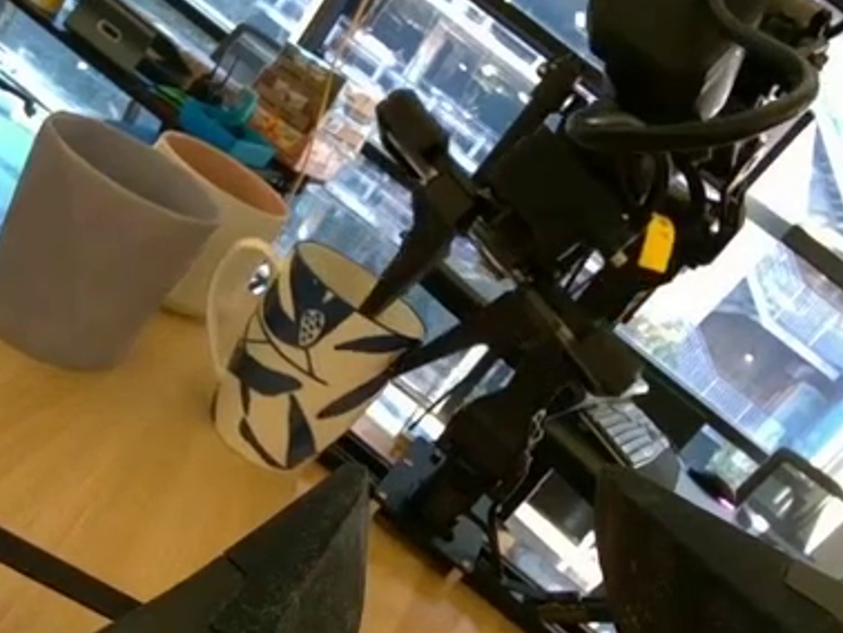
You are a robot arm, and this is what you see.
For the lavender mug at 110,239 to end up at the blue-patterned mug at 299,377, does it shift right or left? right
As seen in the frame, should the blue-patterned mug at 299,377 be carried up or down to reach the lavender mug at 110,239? up
